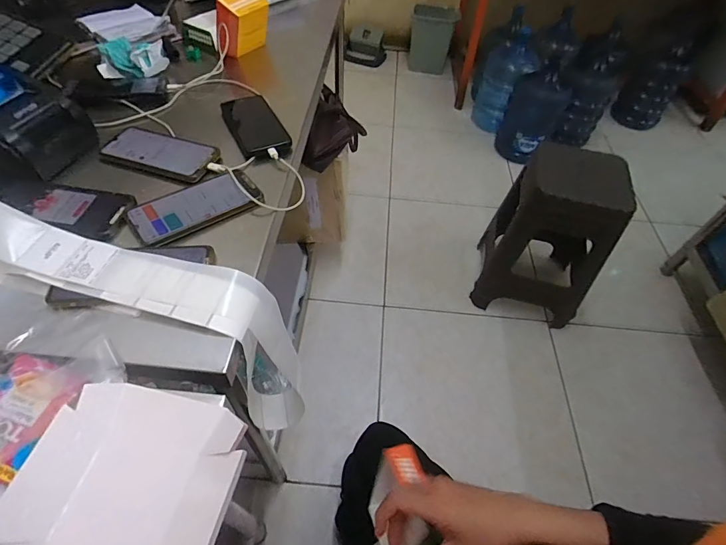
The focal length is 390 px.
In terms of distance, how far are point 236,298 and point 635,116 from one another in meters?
2.66

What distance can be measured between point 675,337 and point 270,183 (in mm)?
1491

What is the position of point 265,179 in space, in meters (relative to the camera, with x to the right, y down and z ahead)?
(-0.154, -0.148, 0.622)

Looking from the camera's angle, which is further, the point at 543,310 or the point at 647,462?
the point at 543,310

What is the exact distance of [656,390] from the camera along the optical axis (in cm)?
125.5

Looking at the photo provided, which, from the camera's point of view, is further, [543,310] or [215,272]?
[543,310]

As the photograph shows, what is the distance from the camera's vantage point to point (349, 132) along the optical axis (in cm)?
112.9

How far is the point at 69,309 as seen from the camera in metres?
0.44

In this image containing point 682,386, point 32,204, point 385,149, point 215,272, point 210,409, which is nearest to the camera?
point 210,409

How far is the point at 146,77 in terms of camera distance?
0.76m

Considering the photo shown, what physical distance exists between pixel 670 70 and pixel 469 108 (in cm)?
104.8

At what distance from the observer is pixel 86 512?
335mm

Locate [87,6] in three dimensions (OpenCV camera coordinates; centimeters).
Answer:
(-70.9, -68.5, 101.2)

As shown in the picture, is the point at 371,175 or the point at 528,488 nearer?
the point at 528,488

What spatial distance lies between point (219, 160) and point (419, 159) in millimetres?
1661

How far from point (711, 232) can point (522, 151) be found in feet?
3.12

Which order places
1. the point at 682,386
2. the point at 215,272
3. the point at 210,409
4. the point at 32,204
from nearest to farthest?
1. the point at 210,409
2. the point at 215,272
3. the point at 32,204
4. the point at 682,386

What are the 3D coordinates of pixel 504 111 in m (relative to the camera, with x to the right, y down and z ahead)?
(0.776, -0.882, 2.149)

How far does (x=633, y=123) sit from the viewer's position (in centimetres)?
226.0

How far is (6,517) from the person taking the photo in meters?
0.32

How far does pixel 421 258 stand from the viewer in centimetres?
162.7

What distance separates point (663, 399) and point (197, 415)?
142.0cm

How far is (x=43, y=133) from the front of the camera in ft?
1.84
